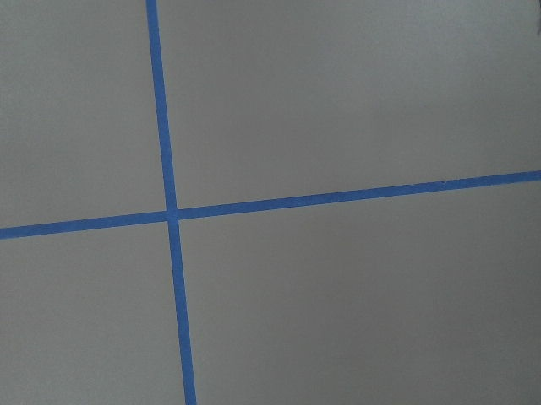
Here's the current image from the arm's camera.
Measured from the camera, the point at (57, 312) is 35.8 centimetres away.
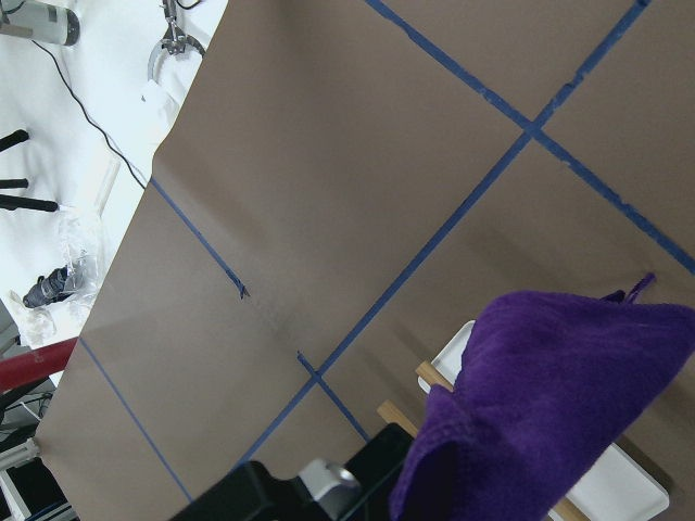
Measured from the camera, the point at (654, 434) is 45.8 centimetres away.
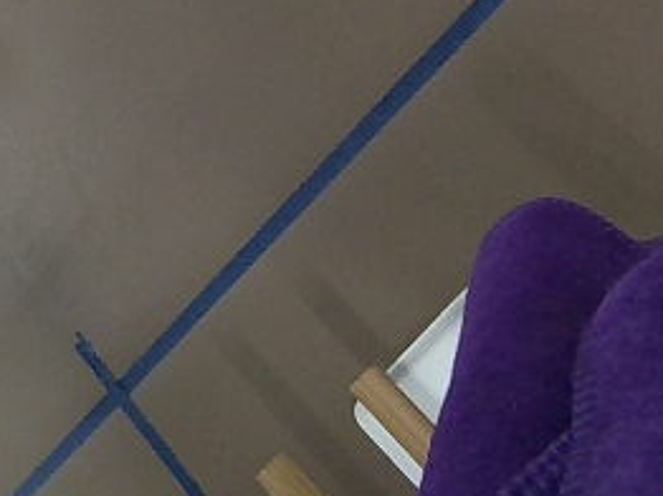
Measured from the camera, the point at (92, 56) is 62.0 centimetres away.
